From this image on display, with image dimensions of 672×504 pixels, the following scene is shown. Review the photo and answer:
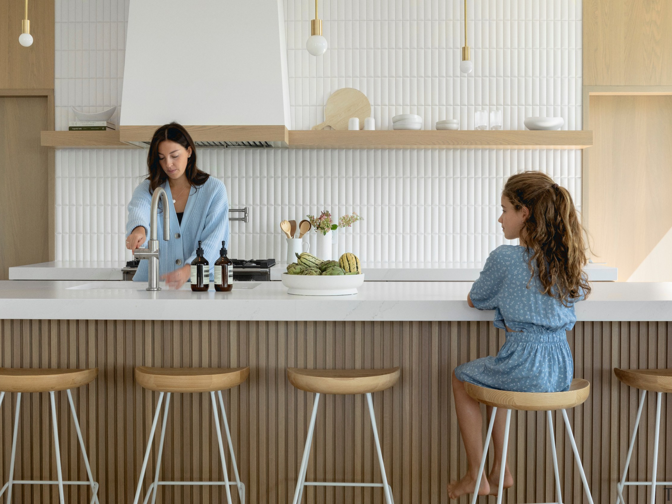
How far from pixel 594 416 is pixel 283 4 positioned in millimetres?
3225

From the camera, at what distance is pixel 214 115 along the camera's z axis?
338 centimetres

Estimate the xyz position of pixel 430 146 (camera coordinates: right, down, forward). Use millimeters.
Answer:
(587, -655, 3546)

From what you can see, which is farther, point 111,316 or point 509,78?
point 509,78

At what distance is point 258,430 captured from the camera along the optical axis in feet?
6.32

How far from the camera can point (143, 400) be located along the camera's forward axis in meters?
1.94

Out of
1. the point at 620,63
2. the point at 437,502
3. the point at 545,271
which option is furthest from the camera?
the point at 620,63

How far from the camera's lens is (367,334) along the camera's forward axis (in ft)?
6.18

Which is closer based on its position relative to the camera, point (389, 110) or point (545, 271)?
point (545, 271)

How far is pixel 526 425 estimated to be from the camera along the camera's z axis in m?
1.89

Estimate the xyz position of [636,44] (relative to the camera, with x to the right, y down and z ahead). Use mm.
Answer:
(1967, -1358, 3729)

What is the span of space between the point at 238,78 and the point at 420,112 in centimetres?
125

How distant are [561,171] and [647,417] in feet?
7.63

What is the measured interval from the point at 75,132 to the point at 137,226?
1.71m

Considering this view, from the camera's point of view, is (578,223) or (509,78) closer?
(578,223)

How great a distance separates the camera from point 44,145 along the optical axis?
3.62 metres

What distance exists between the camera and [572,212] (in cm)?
166

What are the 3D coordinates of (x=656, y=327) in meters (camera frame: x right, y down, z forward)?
(1.05, 0.25, 1.87)

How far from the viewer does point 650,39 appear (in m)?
3.72

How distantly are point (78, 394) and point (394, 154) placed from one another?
8.53ft

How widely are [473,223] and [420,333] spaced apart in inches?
86.5

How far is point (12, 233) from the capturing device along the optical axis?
4.03 meters

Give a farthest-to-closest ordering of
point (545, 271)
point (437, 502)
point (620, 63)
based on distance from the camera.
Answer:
point (620, 63), point (437, 502), point (545, 271)
